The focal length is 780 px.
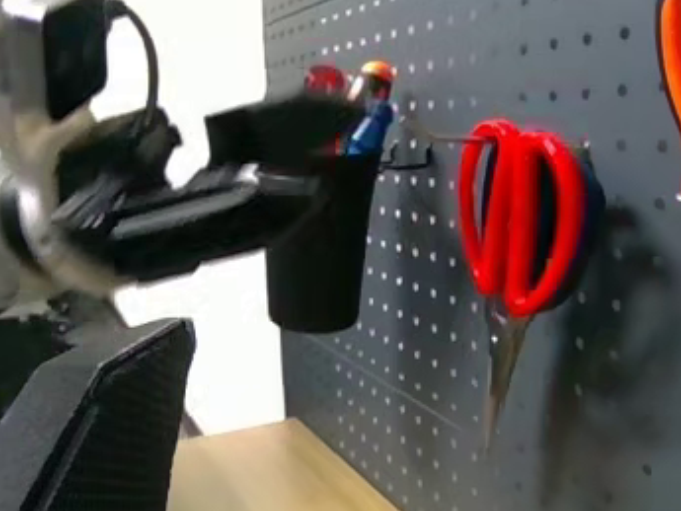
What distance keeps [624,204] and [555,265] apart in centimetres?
4.4

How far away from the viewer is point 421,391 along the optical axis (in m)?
0.573

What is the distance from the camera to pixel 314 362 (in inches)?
30.27

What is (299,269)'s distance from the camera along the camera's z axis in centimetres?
47.0

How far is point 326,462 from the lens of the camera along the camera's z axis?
0.688 metres

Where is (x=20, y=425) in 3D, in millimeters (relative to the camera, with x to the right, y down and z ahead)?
(-29, 15, 71)

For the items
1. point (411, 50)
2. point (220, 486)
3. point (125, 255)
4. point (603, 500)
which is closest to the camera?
point (125, 255)

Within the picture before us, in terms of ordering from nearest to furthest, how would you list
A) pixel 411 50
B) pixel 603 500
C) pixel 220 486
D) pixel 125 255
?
1. pixel 125 255
2. pixel 603 500
3. pixel 411 50
4. pixel 220 486

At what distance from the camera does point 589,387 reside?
14.92 inches

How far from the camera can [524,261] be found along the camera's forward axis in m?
0.336

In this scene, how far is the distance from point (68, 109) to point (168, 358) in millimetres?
251

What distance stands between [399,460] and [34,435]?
581mm

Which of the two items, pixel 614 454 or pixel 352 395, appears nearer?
pixel 614 454

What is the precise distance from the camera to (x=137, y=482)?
0.081 meters

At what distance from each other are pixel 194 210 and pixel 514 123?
19.1 cm

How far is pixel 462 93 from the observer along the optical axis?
462 mm

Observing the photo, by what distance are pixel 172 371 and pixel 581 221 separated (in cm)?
26.1

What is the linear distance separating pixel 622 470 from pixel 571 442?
0.135 feet

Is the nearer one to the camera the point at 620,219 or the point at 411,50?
the point at 620,219

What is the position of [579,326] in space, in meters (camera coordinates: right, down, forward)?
(0.118, 0.035, 0.377)

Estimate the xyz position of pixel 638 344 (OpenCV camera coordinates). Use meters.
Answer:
(0.134, 0.040, 0.339)

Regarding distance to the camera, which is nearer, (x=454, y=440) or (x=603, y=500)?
(x=603, y=500)

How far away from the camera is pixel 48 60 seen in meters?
0.301
